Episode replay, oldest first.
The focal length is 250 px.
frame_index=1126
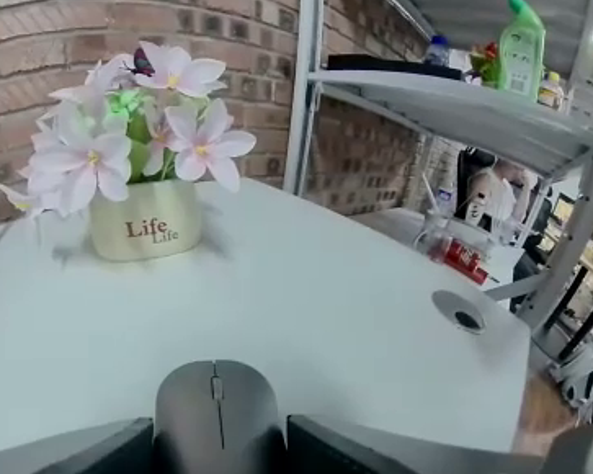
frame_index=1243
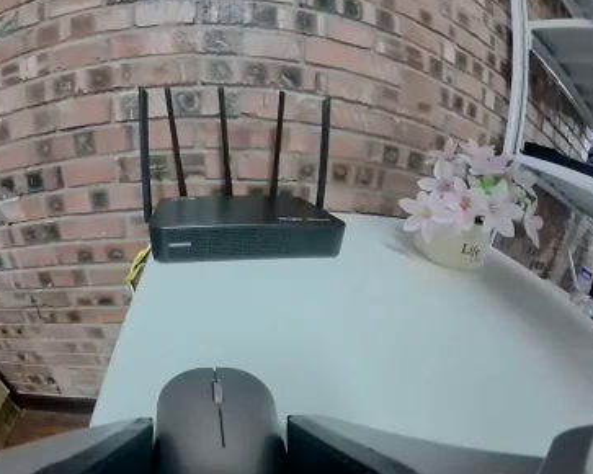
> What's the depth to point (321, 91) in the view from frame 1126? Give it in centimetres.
60.0
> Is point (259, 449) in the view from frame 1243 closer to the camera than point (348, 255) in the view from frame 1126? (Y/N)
Y.
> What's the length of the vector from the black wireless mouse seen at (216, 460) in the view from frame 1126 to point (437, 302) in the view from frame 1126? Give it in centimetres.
25.7
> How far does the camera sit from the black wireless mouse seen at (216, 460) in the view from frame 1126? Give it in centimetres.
7.4
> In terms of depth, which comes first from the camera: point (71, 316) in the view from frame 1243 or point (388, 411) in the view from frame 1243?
point (388, 411) in the view from frame 1243
